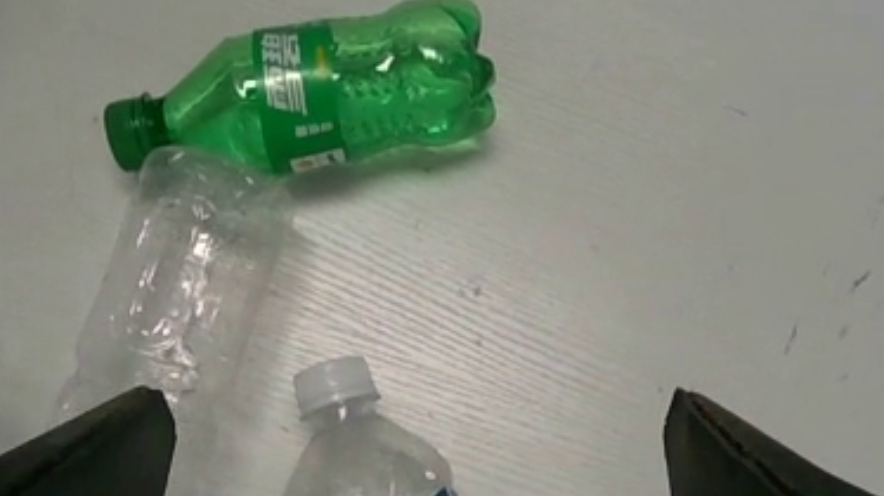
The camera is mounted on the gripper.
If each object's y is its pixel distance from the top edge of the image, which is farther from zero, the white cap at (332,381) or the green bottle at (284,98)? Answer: the white cap
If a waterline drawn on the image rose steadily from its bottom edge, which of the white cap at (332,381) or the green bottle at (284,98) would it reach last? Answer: the green bottle
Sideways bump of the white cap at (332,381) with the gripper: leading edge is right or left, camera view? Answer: left
